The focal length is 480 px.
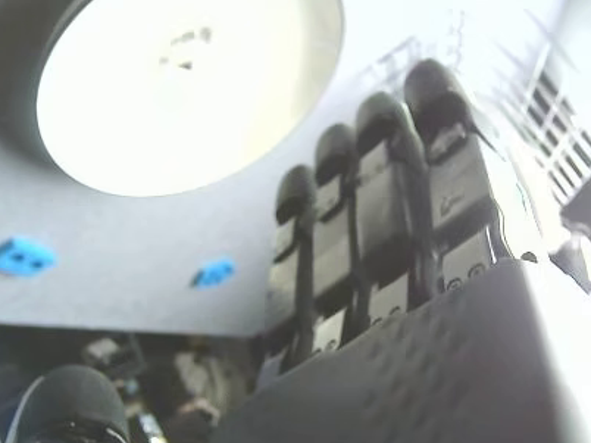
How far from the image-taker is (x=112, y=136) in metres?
0.305

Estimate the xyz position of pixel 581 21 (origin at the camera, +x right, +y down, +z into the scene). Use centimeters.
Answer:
(29.1, -20.3, 49.6)

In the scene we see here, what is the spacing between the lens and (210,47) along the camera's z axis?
30.4 cm

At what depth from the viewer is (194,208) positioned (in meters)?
0.453

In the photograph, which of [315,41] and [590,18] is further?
[590,18]

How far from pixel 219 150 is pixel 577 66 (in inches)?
16.79

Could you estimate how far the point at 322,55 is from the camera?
326 millimetres

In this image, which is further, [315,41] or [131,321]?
[131,321]

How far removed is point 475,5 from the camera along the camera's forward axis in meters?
0.418

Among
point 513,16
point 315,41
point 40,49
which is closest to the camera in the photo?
point 40,49

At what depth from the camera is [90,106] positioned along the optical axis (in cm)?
28.4

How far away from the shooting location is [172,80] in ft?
1.017

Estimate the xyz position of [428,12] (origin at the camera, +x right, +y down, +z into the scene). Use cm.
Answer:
(10.5, -16.4, 39.4)

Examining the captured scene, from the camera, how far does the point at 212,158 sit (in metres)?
0.362

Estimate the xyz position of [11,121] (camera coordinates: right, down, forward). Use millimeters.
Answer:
(-153, -53, 275)

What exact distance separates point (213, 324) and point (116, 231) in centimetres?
40.5

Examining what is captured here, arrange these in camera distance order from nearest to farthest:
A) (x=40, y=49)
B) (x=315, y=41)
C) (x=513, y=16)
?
1. (x=40, y=49)
2. (x=315, y=41)
3. (x=513, y=16)

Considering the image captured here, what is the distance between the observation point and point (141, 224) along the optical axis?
426 millimetres

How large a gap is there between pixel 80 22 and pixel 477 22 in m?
0.352

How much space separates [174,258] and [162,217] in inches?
3.59

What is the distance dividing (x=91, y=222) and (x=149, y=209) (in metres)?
0.047

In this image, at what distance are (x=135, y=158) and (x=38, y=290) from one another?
0.622 ft
